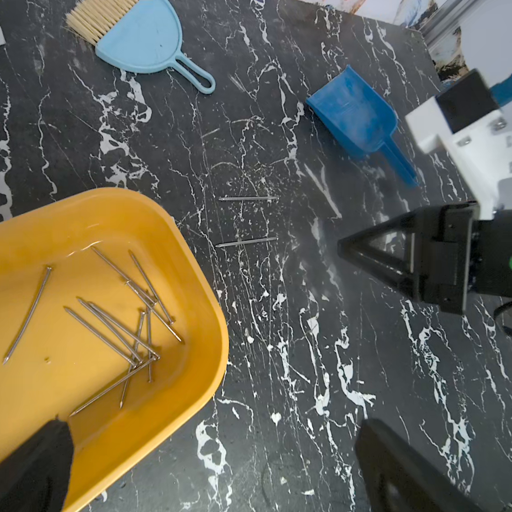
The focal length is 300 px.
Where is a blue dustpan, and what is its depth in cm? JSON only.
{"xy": [359, 117], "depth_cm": 43.7}
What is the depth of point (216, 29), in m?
0.385
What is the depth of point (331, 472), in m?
0.297
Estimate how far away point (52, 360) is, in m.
0.235
